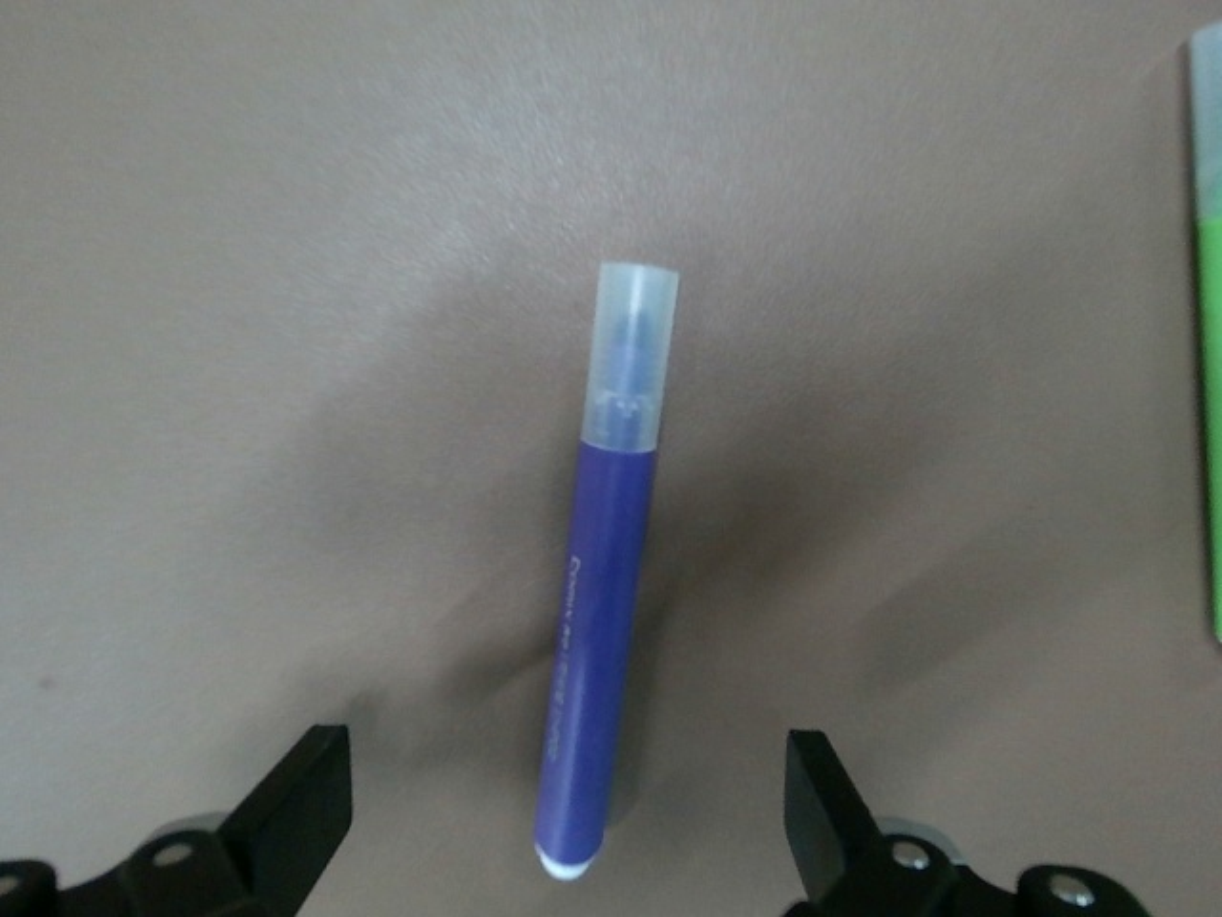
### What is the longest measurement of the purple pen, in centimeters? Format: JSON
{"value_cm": 12.9}

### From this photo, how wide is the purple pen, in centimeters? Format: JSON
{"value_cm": 1.4}

